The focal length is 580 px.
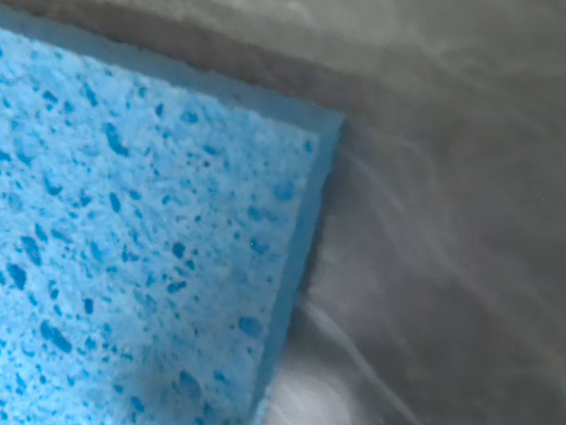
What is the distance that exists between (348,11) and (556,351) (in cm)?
5.4

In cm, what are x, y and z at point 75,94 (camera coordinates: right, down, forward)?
(-3.3, -1.7, 8.7)

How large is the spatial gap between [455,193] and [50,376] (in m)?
0.08

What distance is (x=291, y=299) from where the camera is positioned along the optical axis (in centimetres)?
10.0

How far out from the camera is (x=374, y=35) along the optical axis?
0.08 metres

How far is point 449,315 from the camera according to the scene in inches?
3.74

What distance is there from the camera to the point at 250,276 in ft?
0.29

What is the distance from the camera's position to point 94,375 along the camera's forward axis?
0.353ft

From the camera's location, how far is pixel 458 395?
0.325ft

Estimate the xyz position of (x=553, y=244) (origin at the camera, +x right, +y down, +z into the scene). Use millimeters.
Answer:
(36, 4, 86)

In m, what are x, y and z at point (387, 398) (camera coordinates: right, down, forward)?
(0.017, 0.029, 0.104)

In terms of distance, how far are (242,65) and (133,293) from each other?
40 millimetres

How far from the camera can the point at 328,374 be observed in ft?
0.35

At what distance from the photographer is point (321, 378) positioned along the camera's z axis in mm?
108

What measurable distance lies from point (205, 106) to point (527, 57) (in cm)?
4.1

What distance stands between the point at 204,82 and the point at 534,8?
44 mm

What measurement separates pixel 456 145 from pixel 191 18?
0.04m

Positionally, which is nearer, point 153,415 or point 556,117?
point 556,117

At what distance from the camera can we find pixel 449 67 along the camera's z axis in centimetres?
8.2
